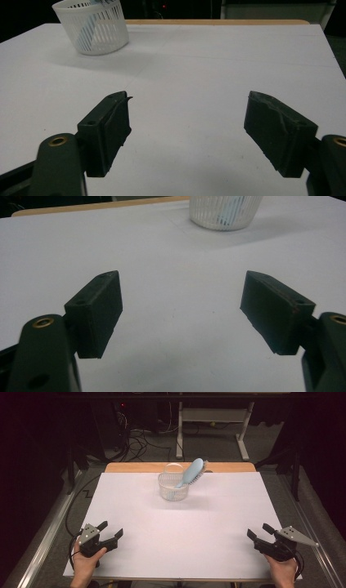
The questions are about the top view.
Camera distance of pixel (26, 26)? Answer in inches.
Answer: Approximately 44.4 in.
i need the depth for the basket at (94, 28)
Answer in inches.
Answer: About 12.8 in from the camera.
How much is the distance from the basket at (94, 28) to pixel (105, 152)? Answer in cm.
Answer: Approximately 31.7 cm.
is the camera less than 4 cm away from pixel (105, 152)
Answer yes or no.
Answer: No.
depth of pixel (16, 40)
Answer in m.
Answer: 0.517 m.
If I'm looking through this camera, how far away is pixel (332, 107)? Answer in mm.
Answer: It's 196 mm away.
